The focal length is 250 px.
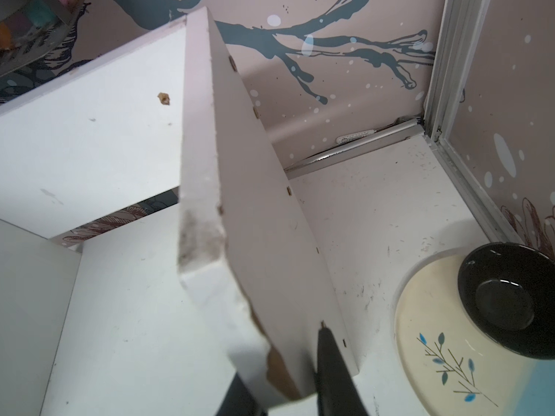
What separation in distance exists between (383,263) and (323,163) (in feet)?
0.805

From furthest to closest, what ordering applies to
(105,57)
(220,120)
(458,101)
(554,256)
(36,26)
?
(458,101) > (554,256) > (36,26) > (105,57) > (220,120)

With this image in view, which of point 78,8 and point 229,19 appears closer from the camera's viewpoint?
point 78,8

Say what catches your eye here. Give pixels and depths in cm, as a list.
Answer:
- small brown crumb (163,97): 13.6 cm
- black bowl (522,301): 29.1 cm

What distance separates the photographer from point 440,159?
438mm

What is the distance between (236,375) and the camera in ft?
0.231

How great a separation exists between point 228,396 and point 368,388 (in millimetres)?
335

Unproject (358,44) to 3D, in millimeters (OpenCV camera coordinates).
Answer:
(136, -255, 406)

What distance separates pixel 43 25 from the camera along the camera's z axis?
0.206 m

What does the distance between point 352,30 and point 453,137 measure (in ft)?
0.929

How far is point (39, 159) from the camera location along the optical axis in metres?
0.151

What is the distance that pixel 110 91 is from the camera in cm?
13.0

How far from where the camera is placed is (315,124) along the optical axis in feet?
1.700

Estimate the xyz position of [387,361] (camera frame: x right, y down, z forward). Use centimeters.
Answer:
(14.7, 18.9, 32.8)

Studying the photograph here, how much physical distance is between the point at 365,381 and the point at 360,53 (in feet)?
1.543

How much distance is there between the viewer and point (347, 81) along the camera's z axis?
1.490 ft

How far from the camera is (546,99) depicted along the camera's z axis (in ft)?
0.903

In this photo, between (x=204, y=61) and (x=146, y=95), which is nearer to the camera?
(x=204, y=61)
